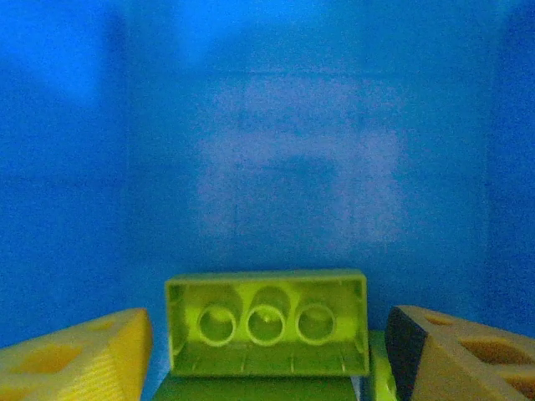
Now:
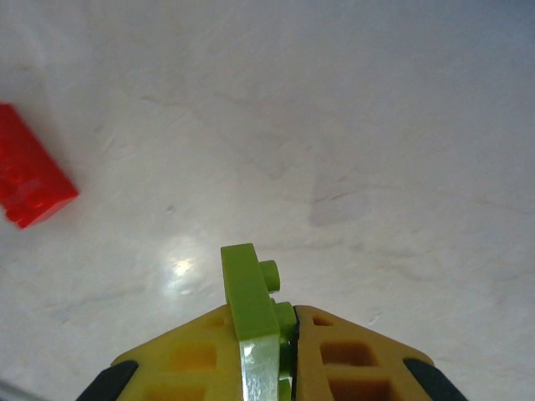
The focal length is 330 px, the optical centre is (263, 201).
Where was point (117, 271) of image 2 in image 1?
out of view
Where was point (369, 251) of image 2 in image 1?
out of view
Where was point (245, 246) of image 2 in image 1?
moved
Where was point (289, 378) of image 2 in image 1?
moved
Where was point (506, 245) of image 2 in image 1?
out of view
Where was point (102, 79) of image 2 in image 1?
out of view
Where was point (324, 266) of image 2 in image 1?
out of view
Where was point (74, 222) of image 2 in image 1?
out of view
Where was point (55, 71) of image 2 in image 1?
out of view
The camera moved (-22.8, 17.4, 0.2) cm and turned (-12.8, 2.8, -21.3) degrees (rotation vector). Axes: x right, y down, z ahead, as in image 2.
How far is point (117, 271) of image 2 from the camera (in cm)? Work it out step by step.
In image 1: out of view, so can't triangulate
Depth: about 20.5 cm
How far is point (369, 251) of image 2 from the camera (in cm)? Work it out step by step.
In image 1: out of view, so can't triangulate
Depth: about 18.7 cm
